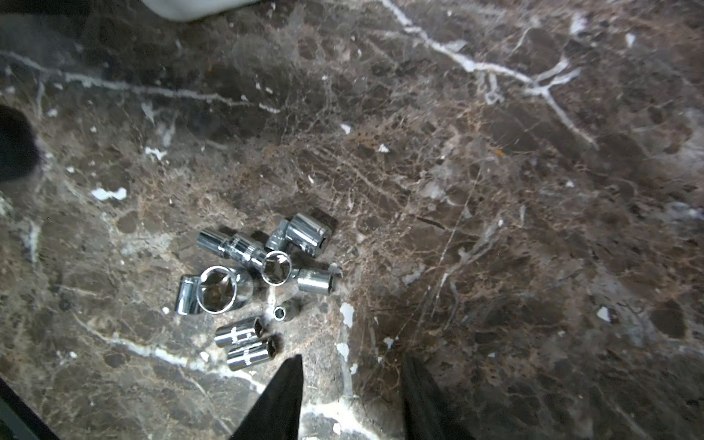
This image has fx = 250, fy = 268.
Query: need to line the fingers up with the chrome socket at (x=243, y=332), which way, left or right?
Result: left
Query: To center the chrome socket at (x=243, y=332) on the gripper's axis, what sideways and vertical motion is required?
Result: left: 6.2 cm; down: 2.9 cm
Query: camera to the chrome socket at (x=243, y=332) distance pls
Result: 14.4 cm
